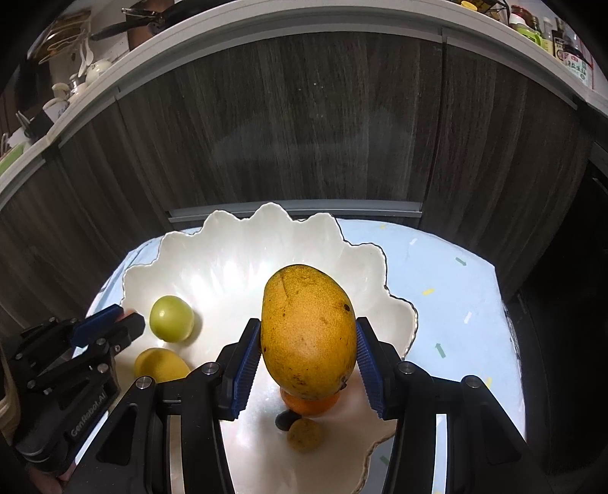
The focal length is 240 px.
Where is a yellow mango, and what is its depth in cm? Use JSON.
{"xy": [309, 331], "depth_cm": 9.8}
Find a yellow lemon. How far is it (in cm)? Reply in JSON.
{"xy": [162, 365], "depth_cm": 14.9}
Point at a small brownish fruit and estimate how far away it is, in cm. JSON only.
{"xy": [305, 434], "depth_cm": 13.0}
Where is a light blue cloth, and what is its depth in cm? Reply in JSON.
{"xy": [448, 304], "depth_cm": 21.2}
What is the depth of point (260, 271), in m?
0.247
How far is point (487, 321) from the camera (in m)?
0.186
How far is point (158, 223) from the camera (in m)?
0.527
